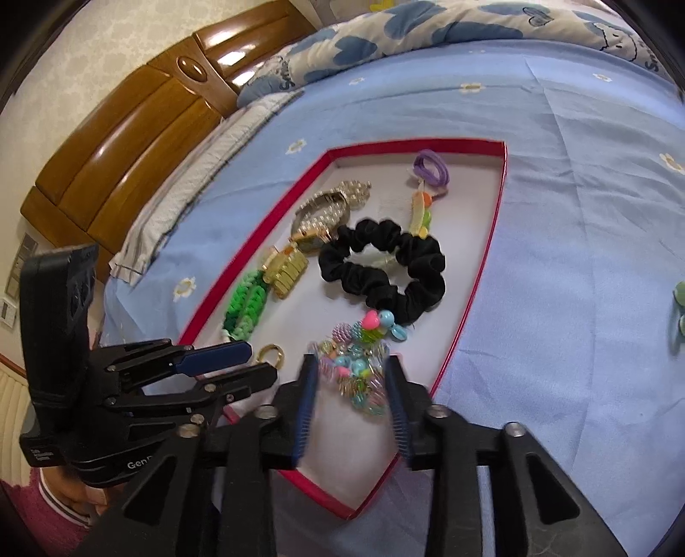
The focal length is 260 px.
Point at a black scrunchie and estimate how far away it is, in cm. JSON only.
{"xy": [422, 258], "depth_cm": 14.4}
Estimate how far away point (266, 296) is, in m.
0.225
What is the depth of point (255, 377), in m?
0.146
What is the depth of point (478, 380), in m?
0.122
